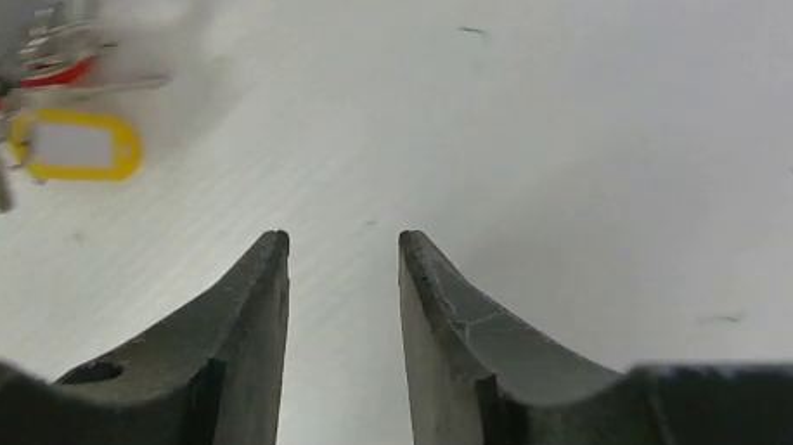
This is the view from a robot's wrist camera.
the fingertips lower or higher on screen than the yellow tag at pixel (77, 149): Lower.
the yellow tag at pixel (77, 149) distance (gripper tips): 11.5 cm.
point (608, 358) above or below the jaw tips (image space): Below.
